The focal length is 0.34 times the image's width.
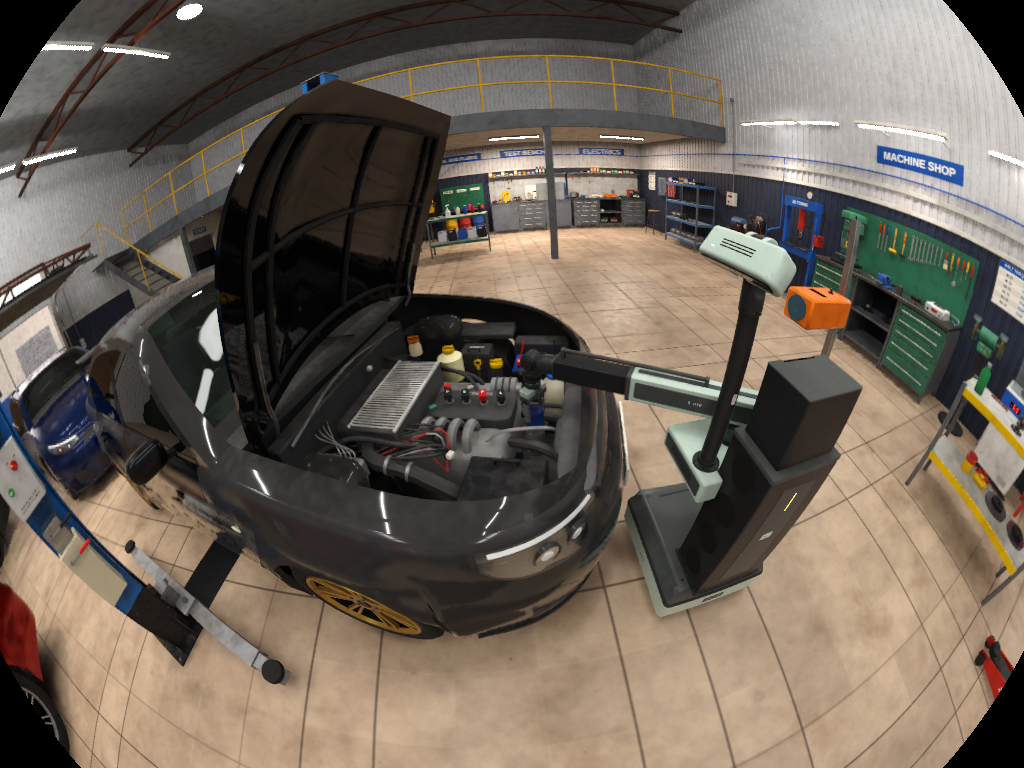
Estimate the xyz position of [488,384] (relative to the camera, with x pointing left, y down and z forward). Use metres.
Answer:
(0.111, 0.002, 1.641)

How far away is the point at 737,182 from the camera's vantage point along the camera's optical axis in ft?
15.86

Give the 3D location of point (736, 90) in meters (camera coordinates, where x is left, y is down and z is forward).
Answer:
(-4.102, -5.362, 3.770)

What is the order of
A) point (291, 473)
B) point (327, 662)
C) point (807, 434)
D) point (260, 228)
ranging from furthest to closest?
point (327, 662)
point (291, 473)
point (260, 228)
point (807, 434)

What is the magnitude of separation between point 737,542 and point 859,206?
499.6 centimetres

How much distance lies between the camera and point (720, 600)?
1143 mm

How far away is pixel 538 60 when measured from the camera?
21.963ft

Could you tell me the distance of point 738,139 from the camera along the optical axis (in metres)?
4.34

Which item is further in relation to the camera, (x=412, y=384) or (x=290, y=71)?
(x=290, y=71)

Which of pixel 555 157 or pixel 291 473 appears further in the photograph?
pixel 555 157

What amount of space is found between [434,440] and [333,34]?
9.21 m

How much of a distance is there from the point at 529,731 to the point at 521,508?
954 mm

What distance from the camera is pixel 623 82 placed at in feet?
23.18

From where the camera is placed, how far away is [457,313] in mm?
2193

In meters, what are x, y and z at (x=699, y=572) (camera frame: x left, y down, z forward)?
(-0.656, 0.660, 0.971)

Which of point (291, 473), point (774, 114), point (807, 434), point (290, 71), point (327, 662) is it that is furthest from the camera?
point (290, 71)

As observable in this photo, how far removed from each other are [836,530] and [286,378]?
2.73 metres

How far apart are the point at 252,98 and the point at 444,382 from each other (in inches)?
462.68

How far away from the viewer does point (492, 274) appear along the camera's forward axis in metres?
5.47

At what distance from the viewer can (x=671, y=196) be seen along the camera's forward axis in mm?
7269

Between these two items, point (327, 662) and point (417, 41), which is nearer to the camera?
point (327, 662)

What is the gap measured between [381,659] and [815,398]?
1728 millimetres

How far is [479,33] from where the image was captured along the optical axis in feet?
18.87
